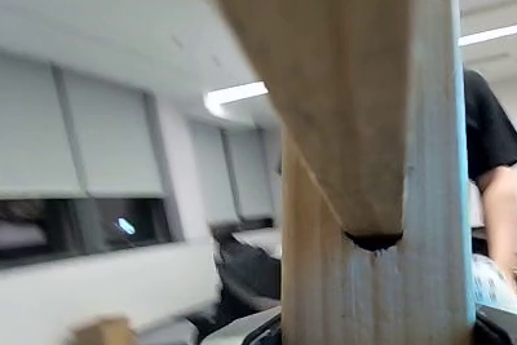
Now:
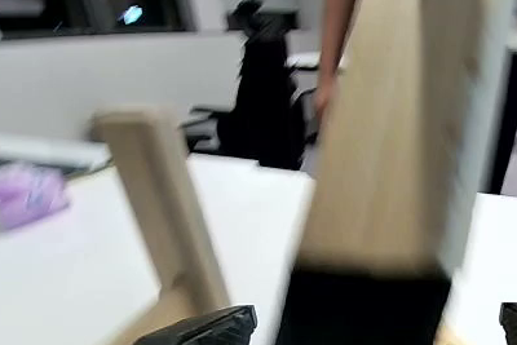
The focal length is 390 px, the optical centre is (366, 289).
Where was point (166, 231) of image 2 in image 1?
out of view
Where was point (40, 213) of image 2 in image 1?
out of view
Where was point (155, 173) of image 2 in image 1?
out of view
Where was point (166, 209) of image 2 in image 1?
out of view
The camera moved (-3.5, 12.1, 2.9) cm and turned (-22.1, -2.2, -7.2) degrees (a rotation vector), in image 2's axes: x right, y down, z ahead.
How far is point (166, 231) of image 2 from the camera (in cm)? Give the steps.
Same point in image 1: out of view, so can't triangulate
Depth ~ 22.0 cm
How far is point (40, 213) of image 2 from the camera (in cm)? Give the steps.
Same point in image 1: out of view, so can't triangulate
Depth ~ 62.3 cm
